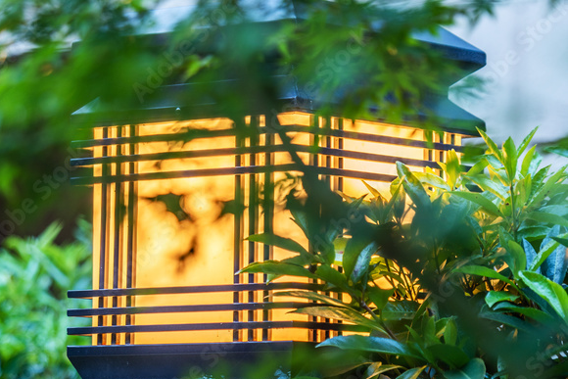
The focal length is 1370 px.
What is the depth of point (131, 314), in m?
1.803
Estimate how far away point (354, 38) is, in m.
1.018
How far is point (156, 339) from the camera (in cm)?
179.5
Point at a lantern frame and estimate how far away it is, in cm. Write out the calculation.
Position in the image: (250, 291)
Opposite edges: (73, 364), (447, 32)
Apparent span = sqrt((447 - 73)^2 + (364 - 32)^2) = 500 px
Real span: about 61.8 cm
Distance from the camera = focal length * real span / apparent span = 1370 * 61.8 / 500 = 169.3 cm
